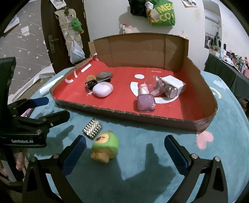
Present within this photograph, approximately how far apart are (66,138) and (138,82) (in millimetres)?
233

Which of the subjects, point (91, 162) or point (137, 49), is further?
point (137, 49)

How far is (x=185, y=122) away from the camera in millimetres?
118

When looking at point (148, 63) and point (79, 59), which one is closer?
point (148, 63)

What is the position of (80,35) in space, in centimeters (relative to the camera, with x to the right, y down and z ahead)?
(-66.5, -110.2, 100.7)

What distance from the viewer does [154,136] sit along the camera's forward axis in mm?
152

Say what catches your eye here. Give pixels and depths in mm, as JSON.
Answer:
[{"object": "green-hooded bear figurine", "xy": [105, 146], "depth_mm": 115}, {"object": "rhinestone-studded silver cylinder", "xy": [92, 130], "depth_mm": 154}, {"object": "pale lilac earbud case", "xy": [102, 89], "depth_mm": 220}, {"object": "square lilac polish bottle", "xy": [146, 103], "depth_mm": 178}]

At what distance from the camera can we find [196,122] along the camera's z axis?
10.9 centimetres

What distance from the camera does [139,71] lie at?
325mm

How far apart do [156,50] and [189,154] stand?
33.2cm

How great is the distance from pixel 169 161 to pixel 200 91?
0.146 meters

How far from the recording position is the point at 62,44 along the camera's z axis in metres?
0.817

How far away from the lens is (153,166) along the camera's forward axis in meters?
0.116

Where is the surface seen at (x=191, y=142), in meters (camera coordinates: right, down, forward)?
(0.116, 0.059, 0.130)

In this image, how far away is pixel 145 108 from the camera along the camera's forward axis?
179 mm

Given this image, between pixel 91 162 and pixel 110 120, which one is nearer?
pixel 91 162

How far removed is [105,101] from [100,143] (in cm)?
12.3

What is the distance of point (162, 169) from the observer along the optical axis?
0.111 metres
